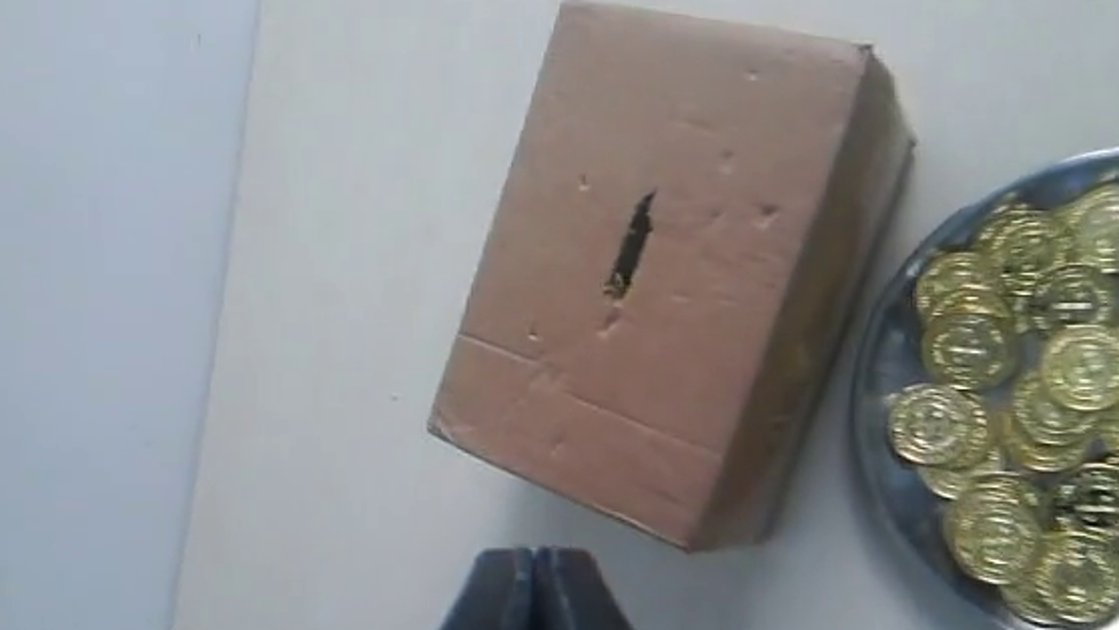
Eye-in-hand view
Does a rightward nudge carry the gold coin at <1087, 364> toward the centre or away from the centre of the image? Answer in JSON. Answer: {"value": "away from the centre"}
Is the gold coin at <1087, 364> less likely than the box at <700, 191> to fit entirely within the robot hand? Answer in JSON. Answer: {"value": "no"}
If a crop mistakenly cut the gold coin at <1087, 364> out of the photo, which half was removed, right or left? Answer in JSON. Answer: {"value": "right"}
